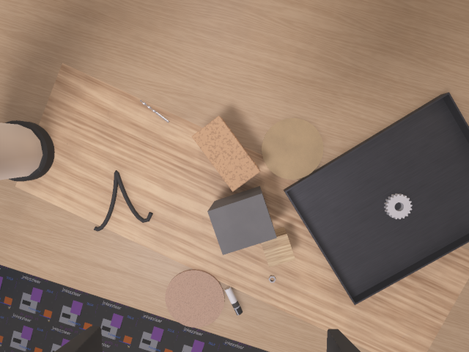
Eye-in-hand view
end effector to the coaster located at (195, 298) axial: 0.355 m.
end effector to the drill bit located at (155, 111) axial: 0.364 m.
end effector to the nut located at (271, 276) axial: 0.352 m.
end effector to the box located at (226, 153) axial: 0.306 m.
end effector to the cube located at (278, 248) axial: 0.320 m.
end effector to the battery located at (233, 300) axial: 0.347 m.
